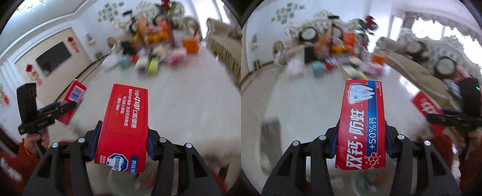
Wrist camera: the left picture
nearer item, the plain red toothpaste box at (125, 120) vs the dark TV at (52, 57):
the plain red toothpaste box
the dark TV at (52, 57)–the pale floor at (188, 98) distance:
3374mm
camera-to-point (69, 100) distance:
187mm
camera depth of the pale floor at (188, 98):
193mm
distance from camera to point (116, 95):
114mm
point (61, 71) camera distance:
2464mm
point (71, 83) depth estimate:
2838mm
